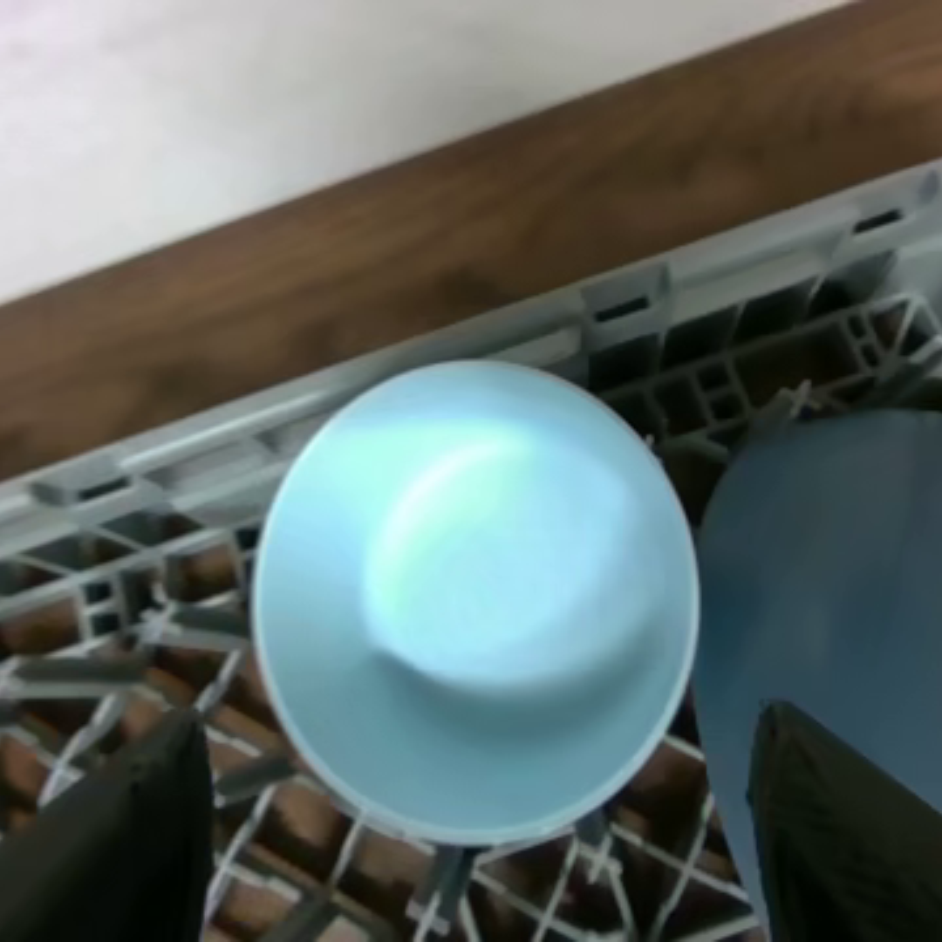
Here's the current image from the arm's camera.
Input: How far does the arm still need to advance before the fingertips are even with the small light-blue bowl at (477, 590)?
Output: ~15.0cm.
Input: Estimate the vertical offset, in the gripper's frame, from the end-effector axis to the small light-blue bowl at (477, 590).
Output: 7.1cm down.
